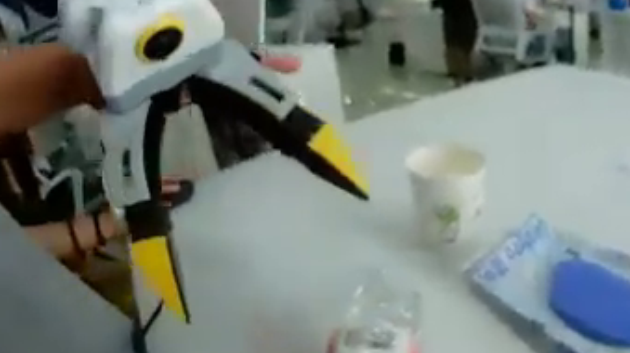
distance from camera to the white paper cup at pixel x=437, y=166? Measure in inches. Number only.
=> 14.0
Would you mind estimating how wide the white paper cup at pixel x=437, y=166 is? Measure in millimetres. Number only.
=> 60
